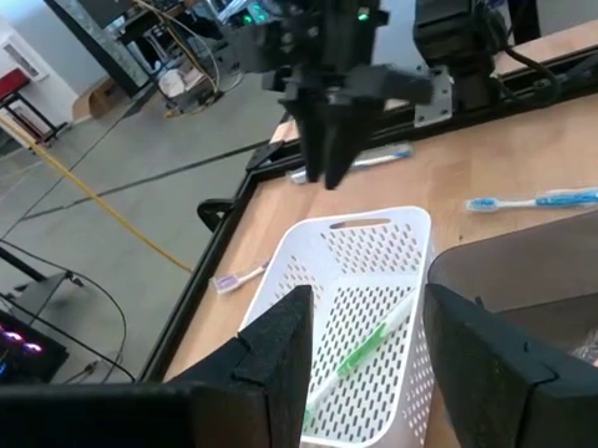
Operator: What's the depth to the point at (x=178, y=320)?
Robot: Depth: 496 mm.
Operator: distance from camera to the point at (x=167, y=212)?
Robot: 2845 mm.
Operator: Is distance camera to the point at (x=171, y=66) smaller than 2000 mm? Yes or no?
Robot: No.
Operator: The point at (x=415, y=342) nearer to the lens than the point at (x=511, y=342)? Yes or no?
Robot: No.
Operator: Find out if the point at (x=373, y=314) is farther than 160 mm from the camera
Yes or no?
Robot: Yes.
